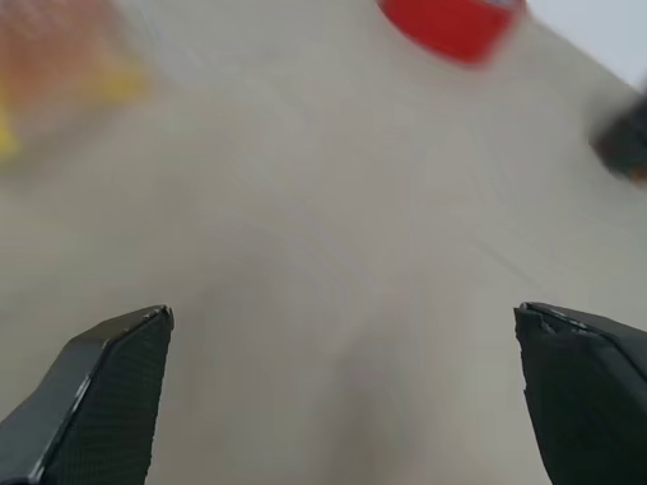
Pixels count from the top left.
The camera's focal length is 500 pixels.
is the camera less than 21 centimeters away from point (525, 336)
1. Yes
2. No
1.
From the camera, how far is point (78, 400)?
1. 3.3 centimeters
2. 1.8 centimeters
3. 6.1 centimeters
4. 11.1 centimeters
3.
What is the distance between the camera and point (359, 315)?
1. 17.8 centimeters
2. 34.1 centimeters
1.
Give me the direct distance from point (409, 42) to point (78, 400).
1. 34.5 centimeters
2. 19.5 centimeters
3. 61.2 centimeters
1.
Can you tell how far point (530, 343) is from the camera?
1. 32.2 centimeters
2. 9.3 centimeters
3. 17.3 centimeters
2.
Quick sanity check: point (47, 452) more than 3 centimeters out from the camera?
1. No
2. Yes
2.
